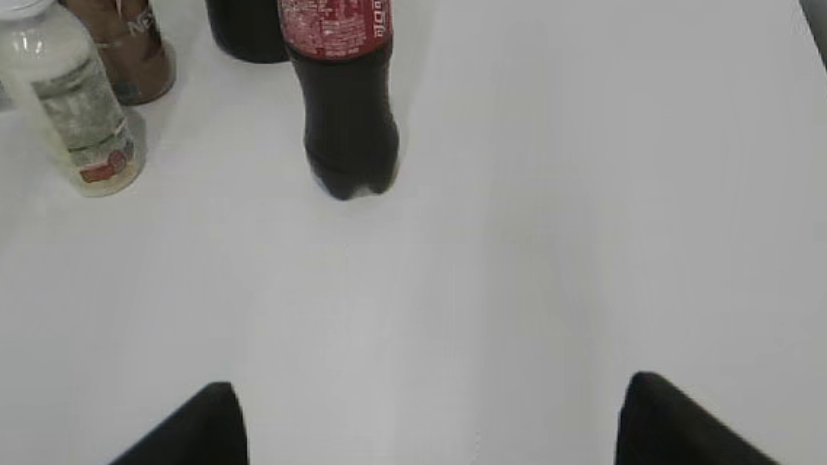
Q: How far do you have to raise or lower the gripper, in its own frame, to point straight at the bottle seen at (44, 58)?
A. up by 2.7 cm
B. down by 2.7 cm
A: A
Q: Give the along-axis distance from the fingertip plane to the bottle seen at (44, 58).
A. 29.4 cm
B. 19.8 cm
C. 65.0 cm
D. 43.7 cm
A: A
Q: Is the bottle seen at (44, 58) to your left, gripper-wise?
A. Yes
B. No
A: A
